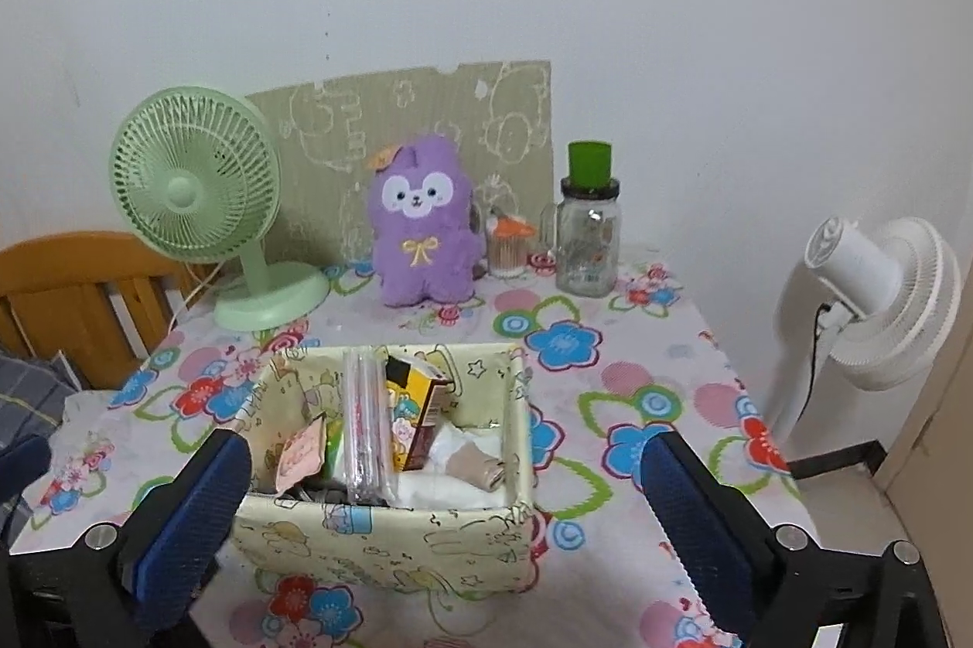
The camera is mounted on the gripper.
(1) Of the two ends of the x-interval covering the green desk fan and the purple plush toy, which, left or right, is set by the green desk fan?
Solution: left
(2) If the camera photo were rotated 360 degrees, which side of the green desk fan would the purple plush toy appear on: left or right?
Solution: right
